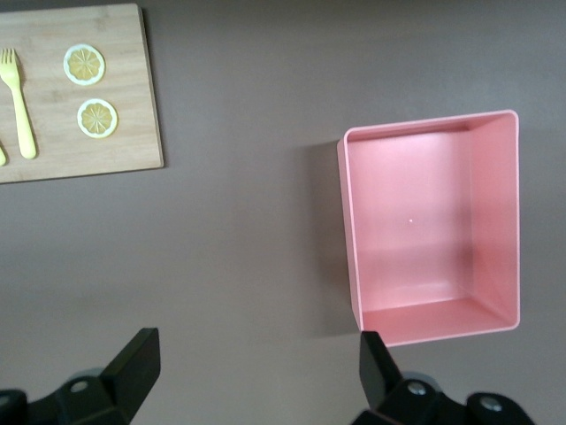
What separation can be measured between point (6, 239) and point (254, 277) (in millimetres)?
411

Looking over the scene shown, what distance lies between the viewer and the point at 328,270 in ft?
1.93

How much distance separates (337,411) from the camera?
2.071 feet

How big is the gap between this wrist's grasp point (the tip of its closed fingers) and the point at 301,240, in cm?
41.7

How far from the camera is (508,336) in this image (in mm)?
622

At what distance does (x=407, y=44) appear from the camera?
538mm

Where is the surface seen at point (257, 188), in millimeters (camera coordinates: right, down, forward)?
(-45, -42, 563)

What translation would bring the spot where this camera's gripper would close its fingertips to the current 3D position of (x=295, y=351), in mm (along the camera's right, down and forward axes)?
(30, 185, 445)

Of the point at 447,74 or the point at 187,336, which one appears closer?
the point at 447,74

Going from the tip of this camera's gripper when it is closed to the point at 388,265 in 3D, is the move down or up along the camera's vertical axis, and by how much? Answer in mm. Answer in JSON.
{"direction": "down", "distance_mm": 29}

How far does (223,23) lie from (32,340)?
0.62m

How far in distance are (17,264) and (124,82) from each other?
1.148 feet

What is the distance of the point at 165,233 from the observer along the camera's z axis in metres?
0.57

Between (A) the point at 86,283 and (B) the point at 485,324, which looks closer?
(B) the point at 485,324

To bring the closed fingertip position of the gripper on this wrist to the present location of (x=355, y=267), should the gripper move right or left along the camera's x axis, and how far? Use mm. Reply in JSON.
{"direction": "right", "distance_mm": 113}

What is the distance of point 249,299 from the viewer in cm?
59.1

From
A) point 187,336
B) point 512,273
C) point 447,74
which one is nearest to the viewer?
point 512,273

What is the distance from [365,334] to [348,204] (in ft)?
1.17

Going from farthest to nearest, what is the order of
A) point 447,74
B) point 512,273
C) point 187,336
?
point 187,336 > point 447,74 > point 512,273

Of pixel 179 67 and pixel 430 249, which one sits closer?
pixel 179 67

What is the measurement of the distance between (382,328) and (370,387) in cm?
44.8

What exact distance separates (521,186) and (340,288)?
13.95 inches

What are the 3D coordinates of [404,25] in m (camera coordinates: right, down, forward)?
(0.188, -0.296, 0.533)

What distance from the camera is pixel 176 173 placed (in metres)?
0.55

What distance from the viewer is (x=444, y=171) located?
571mm

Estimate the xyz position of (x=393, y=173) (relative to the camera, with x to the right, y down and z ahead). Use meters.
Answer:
(0.179, -0.066, 0.568)

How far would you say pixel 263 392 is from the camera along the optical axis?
2.030ft
